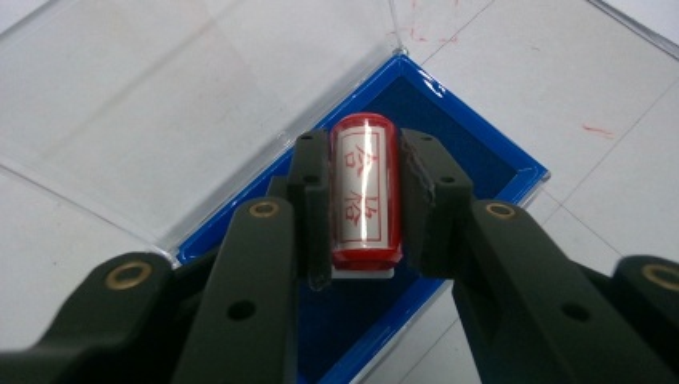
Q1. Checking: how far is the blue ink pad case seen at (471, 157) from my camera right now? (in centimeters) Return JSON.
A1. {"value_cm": 15}

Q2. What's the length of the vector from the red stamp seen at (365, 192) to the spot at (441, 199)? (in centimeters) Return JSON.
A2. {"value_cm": 3}

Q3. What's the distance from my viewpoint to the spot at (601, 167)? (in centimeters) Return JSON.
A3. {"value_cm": 16}

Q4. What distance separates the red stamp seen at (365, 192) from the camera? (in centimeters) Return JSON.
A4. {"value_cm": 10}

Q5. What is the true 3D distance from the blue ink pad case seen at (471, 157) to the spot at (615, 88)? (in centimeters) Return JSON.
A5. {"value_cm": 9}

